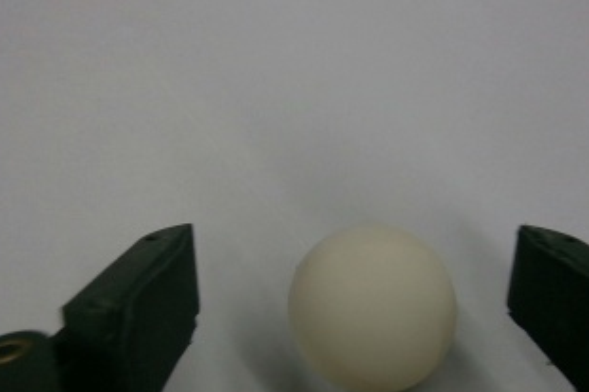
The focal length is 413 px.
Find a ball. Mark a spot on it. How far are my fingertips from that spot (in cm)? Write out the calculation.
Where the fingertips would meet: pixel (352, 247), depth ≈ 11.2 cm
Ball: pixel (374, 307), depth ≈ 8.5 cm
Forward = object depth − fingertip depth = 8.5 − 11.2 = -2.7 cm
Right of the fingertips ≈ 0.2 cm
Down from the fingertips ≈ 1.1 cm
Total distance = √(forward² + right² + down²) = √((-2.7)² + 0.2² + 1.1²) = 2.9 cm
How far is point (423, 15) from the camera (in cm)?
17.7
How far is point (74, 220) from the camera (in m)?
0.126
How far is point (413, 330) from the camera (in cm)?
8.5
